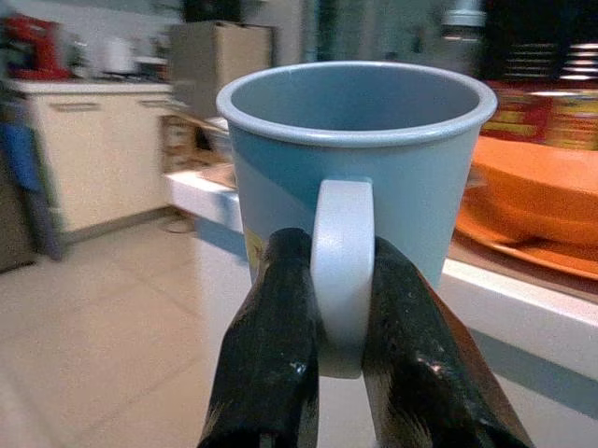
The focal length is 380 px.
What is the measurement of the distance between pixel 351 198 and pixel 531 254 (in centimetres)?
22.1

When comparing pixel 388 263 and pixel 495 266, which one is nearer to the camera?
pixel 388 263

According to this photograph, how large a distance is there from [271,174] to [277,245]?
2.4 cm

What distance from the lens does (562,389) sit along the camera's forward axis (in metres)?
0.225

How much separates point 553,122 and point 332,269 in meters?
0.516

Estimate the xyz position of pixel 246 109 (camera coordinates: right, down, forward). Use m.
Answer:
(-0.018, -0.039, 0.131)

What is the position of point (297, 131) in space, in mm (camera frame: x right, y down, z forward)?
(0, -21, 88)

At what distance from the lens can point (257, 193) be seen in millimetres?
111

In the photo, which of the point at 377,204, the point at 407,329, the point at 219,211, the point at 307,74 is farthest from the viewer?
the point at 219,211

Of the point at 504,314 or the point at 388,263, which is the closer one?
the point at 388,263

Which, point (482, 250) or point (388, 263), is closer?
point (388, 263)

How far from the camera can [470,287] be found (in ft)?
0.760

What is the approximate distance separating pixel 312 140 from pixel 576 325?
201 mm

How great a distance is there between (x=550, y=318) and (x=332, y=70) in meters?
0.181

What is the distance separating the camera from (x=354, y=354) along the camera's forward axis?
0.077m

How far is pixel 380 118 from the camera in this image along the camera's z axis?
0.157m

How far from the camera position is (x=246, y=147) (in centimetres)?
10.3

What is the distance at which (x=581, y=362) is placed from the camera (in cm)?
20.3

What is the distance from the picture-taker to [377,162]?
89 mm

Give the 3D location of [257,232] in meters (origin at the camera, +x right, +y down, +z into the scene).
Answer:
(-0.014, 0.004, 0.123)

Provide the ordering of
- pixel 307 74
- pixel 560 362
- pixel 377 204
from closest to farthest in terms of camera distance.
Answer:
pixel 377 204
pixel 307 74
pixel 560 362

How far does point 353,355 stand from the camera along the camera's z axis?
0.254ft
